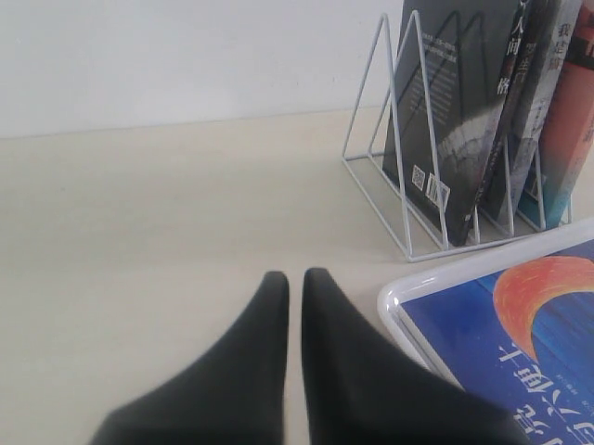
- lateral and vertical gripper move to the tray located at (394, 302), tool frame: Right 0.077 metres and down 0.130 metres.
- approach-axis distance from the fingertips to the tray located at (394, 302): 0.210 metres.
